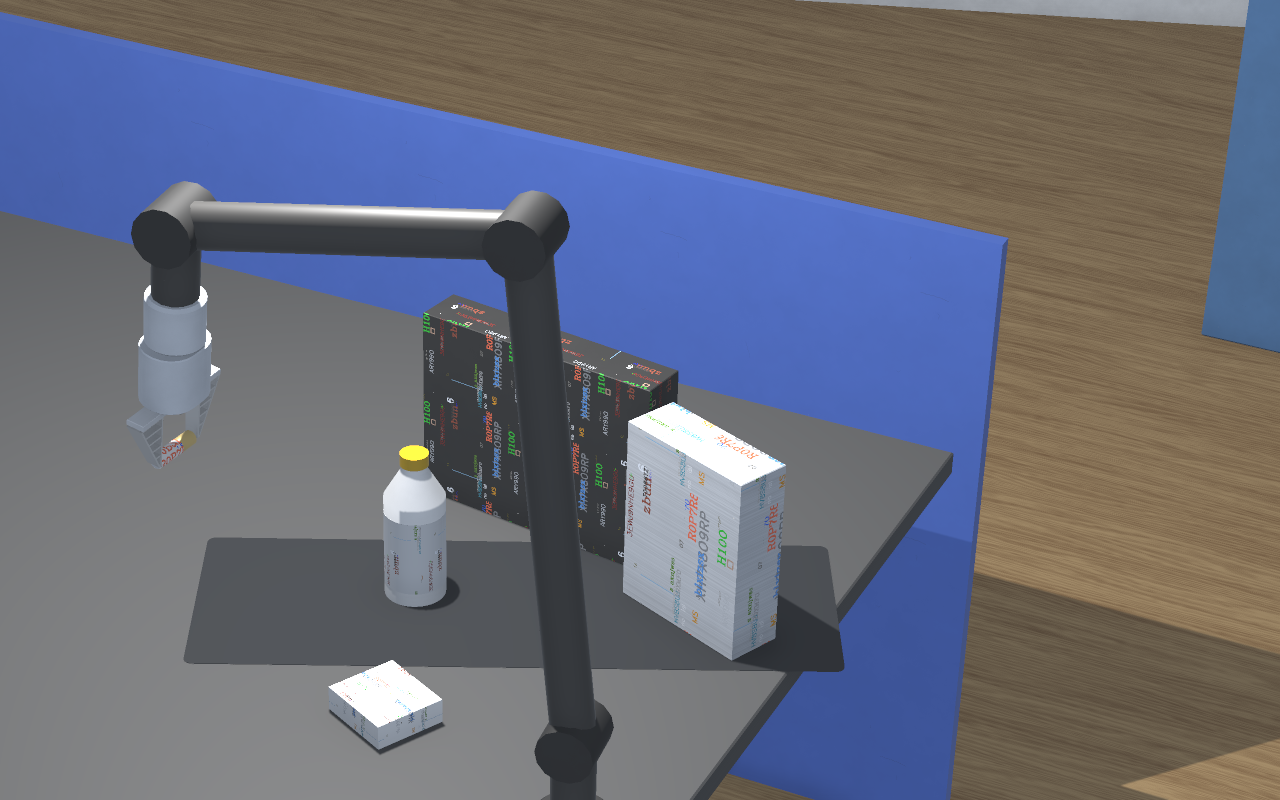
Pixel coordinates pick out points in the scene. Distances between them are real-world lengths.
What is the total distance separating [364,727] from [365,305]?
2.938 feet

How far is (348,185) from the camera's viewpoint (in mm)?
3568

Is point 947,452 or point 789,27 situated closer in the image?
point 947,452

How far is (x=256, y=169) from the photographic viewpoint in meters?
3.620

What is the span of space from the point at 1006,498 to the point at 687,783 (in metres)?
1.721

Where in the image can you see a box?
(385, 704)

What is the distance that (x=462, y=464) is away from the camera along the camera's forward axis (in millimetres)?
3110

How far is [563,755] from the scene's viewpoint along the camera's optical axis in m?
2.549

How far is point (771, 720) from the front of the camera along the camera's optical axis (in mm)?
3654

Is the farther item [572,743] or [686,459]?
[686,459]

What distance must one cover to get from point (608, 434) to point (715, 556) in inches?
7.89

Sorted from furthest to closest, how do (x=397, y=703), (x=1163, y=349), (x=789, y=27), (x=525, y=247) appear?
1. (x=789, y=27)
2. (x=1163, y=349)
3. (x=397, y=703)
4. (x=525, y=247)

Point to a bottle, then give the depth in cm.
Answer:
(414, 532), 291.3 cm

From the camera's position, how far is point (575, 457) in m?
3.013

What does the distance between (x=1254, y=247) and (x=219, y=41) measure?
2.202 metres

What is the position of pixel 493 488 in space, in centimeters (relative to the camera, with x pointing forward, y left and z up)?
(309.9, 15.8, -9.5)

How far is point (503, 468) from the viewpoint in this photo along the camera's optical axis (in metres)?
3.078

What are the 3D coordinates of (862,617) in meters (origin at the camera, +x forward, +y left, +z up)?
(3.520, -0.272, -0.266)

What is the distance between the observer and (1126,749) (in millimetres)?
3795
